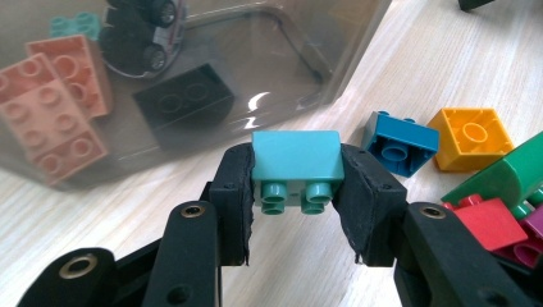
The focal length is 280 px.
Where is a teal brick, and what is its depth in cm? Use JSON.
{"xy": [295, 168], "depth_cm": 9.6}
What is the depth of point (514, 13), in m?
0.248
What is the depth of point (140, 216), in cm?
14.8
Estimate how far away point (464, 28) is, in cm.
23.6
